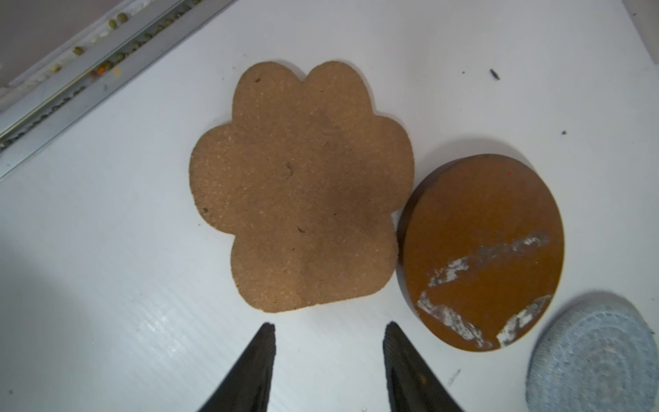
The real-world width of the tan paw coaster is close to 11.9 cm.
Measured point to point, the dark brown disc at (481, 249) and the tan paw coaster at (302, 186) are 11.1 cm apart.
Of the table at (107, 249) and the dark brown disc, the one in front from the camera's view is the table.
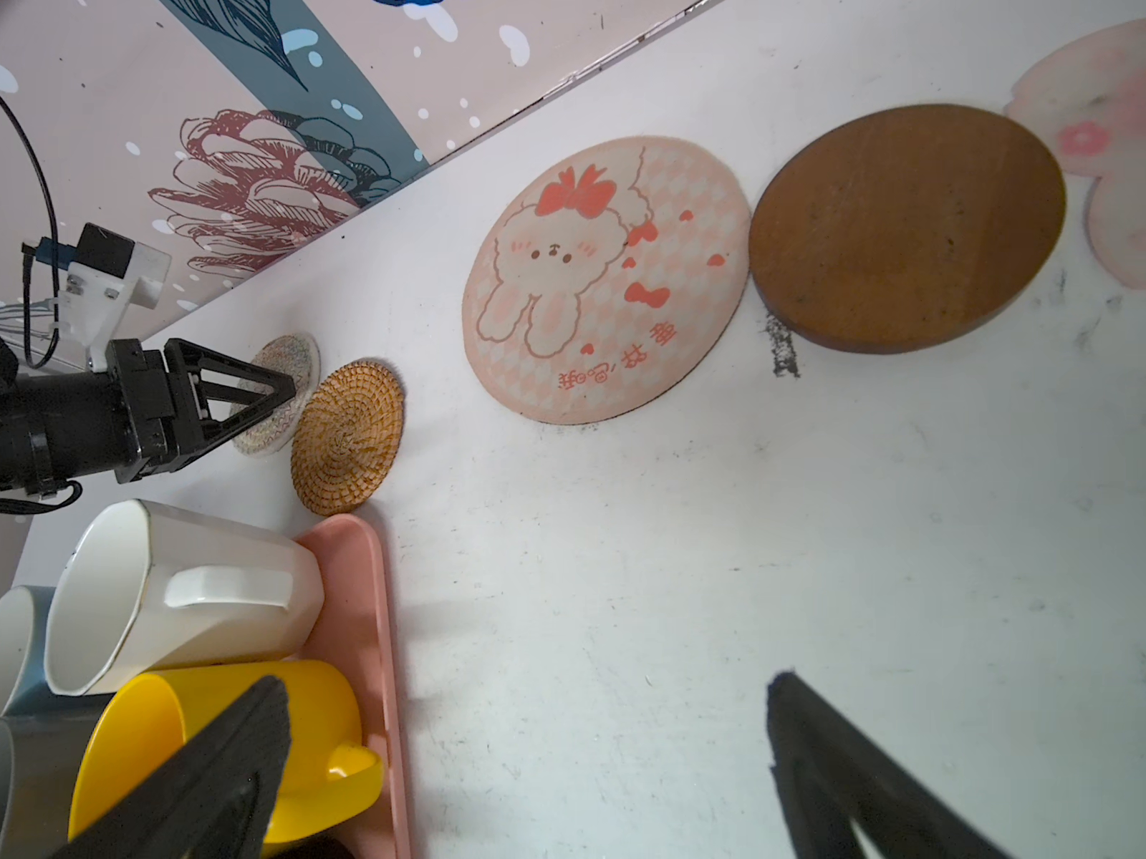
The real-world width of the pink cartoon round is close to 17.7 cm.
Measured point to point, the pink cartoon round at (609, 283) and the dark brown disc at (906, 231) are 13.5 cm apart.
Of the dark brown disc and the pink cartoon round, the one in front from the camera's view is the dark brown disc.
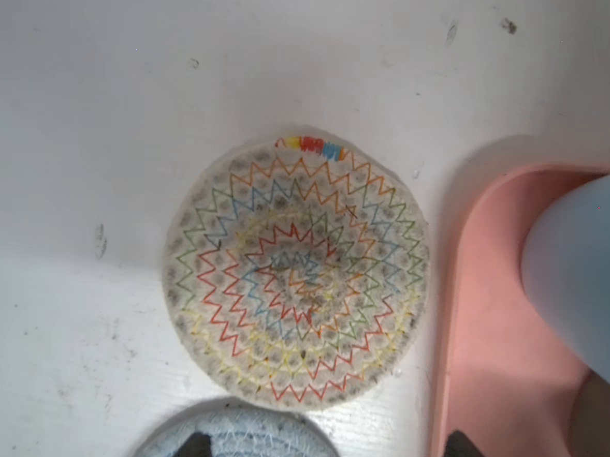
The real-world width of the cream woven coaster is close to 11.0 cm.
